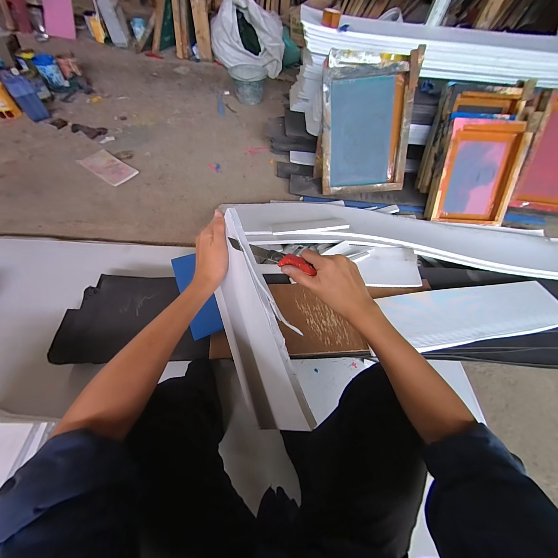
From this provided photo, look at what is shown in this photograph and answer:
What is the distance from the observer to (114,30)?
6.082 ft

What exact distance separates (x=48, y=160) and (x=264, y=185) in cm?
109.1

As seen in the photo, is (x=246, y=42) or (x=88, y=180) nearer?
(x=88, y=180)

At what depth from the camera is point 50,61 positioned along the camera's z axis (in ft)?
4.999

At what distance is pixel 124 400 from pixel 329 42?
149.3 cm

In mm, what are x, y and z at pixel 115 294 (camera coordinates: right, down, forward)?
(-476, 44, 694)

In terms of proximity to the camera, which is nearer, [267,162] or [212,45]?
[267,162]

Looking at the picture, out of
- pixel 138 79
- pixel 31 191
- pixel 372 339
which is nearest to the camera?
pixel 372 339

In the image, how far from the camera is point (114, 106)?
145.2 centimetres

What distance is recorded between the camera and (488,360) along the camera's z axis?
0.773m

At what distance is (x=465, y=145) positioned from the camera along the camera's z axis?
0.988 metres

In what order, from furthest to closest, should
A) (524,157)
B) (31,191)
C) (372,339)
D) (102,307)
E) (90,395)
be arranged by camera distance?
(31,191), (524,157), (102,307), (372,339), (90,395)

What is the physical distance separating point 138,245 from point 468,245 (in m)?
1.363

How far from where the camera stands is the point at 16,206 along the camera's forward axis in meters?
1.015

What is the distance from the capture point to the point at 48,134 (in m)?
1.313

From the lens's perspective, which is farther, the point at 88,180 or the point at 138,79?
the point at 138,79

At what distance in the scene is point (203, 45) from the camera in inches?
69.71

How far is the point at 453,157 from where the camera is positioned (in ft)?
3.193

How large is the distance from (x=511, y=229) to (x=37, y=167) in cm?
221.6

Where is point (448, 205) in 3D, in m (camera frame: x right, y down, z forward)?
(0.824, -0.358, 1.161)

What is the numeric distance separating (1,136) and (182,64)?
1307mm

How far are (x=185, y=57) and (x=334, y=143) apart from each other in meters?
1.691

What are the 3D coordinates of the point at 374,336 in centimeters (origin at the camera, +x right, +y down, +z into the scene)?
(12.6, 7.5, 31.3)
